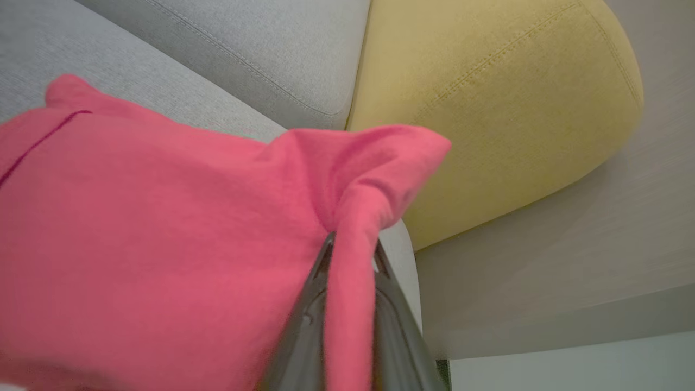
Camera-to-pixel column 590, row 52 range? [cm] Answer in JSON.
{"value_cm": 29.5}

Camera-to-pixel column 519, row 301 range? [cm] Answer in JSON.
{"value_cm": 45.1}

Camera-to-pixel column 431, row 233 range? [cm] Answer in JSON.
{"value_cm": 56.5}

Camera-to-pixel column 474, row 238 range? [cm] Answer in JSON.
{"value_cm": 55.2}

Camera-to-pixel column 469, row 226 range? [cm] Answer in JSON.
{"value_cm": 53.6}

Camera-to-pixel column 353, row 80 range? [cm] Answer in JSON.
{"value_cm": 56.3}

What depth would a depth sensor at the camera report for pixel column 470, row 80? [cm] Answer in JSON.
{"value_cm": 32.7}

